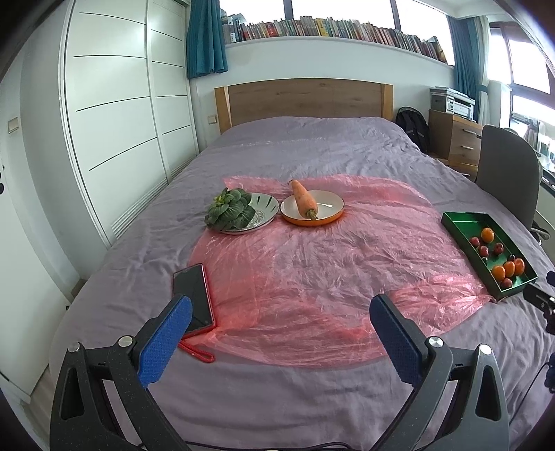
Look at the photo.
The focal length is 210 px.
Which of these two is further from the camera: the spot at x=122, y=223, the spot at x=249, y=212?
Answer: The spot at x=122, y=223.
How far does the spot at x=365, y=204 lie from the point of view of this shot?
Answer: 55.5 centimeters.
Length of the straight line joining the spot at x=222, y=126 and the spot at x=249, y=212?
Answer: 154.5 centimeters.
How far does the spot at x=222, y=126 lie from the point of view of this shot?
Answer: 167.4 centimeters.
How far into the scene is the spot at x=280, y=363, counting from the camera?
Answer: 24.6 centimeters.
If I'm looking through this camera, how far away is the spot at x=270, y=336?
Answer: 28.0 centimeters.
